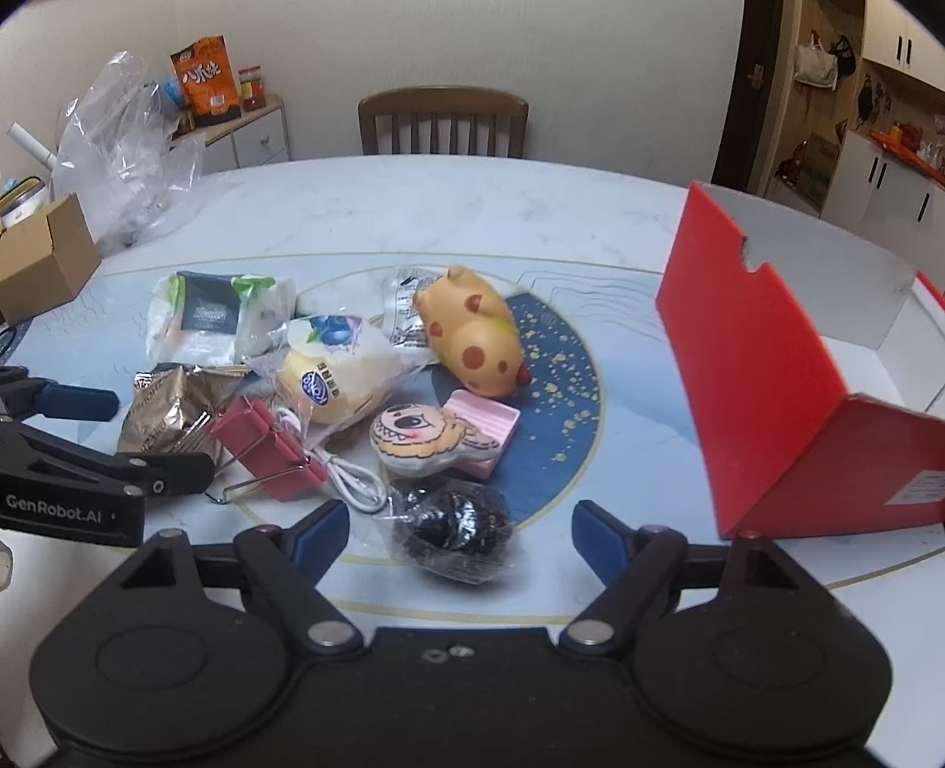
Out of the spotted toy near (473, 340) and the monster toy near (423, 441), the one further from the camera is the spotted toy.
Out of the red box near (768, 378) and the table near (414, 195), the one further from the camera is the table.
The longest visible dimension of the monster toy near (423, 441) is 4.7 cm.
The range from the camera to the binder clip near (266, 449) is 18.6 cm.
